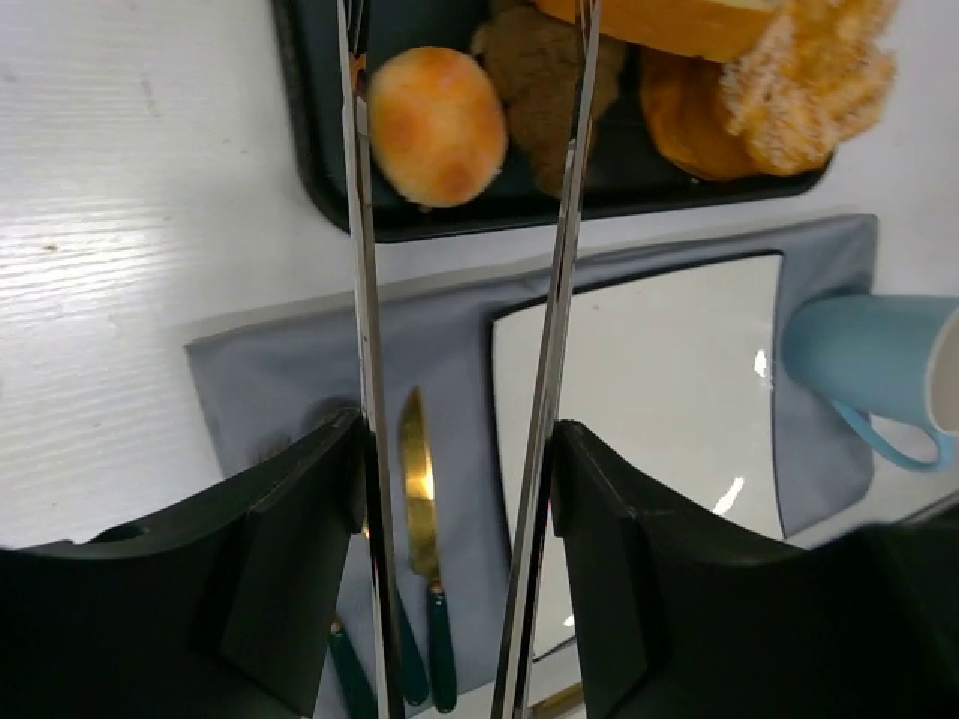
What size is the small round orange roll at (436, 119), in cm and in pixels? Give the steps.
Real size ≈ 6.6 cm
Edge pixels: (431, 48), (444, 206)
Size in pixels = √((444 − 431)² + (206 − 48)²) = 159 px
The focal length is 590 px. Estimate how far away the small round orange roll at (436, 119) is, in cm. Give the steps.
Depth = focal length × real size ÷ size in pixels = 590 × 6.6 ÷ 159 = 24.5 cm
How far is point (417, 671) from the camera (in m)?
0.332
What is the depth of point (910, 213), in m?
0.460
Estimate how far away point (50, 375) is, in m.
0.235
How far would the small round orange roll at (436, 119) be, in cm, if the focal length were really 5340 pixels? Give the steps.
Depth = focal length × real size ÷ size in pixels = 5340 × 6.6 ÷ 159 = 221.7 cm
